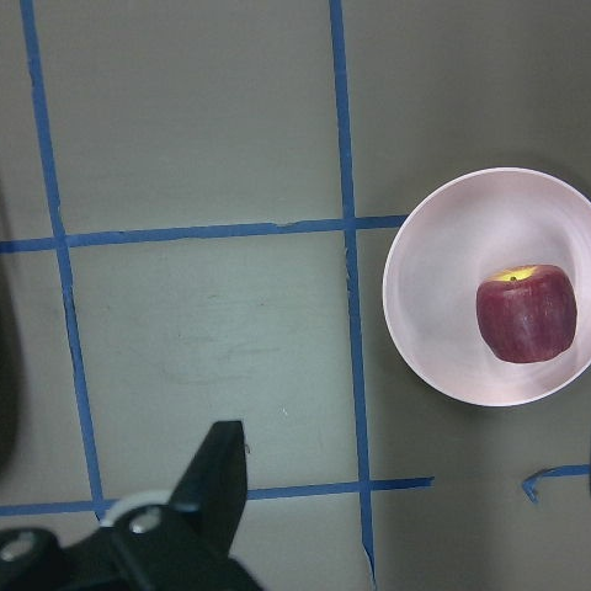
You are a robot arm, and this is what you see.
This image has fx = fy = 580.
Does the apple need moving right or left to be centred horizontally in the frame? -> left
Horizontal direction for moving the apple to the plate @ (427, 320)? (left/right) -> left
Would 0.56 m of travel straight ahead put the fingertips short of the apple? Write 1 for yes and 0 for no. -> 0
